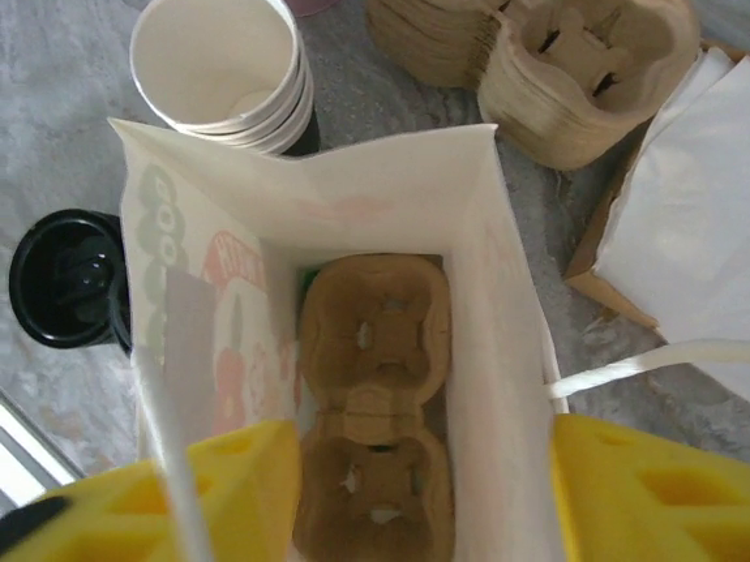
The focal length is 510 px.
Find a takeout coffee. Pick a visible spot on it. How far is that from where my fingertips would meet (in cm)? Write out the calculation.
Where the fingertips would meet: at (424, 442), depth ≈ 9.3 cm
Takeout coffee: at (65, 278), depth ≈ 34.0 cm
Forward = object depth − fingertip depth = 34.0 − 9.3 = 24.7 cm
Right of the fingertips ≈ -23.9 cm
Down from the fingertips ≈ -1.6 cm
Distance = √(forward² + right² + down²) = √(24.7² + (-23.9)² + (-1.6)²) = 34.4 cm
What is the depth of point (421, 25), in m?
0.320
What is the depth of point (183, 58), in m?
0.296
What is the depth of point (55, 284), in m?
0.339
